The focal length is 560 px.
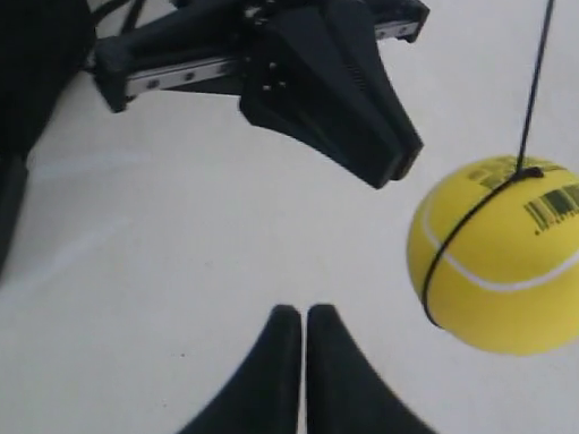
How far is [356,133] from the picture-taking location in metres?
0.190

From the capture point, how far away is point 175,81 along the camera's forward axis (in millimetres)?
205

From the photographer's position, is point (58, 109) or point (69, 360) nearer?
point (69, 360)

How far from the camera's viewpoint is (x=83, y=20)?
1.797 feet

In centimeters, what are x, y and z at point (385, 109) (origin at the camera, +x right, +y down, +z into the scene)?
(3.2, -3.6, 18.4)

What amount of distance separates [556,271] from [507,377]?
0.214 metres

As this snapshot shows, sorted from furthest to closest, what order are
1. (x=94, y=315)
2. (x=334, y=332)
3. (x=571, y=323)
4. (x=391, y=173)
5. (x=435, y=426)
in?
(x=94, y=315) > (x=435, y=426) > (x=391, y=173) > (x=571, y=323) > (x=334, y=332)

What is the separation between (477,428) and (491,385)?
28 millimetres

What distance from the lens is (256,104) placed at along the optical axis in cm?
22.0

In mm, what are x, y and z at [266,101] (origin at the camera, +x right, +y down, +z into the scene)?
(-9, -45, 216)

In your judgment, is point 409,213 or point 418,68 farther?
point 418,68

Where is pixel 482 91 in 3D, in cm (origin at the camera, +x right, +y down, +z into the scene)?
(18.1, -11.8, 51.7)

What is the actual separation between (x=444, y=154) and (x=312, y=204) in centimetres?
12.3

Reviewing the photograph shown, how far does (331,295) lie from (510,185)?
0.774 feet

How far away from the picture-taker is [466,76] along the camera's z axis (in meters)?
0.535

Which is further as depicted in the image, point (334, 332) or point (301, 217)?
point (301, 217)

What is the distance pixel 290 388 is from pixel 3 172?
0.429 metres

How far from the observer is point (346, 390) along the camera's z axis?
0.083 m

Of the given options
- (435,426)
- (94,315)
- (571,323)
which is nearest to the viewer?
(571,323)

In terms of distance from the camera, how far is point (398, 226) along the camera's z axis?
1.362 ft

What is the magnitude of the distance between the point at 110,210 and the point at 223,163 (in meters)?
0.098

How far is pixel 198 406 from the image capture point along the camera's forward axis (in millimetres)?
336

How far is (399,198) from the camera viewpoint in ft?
1.421
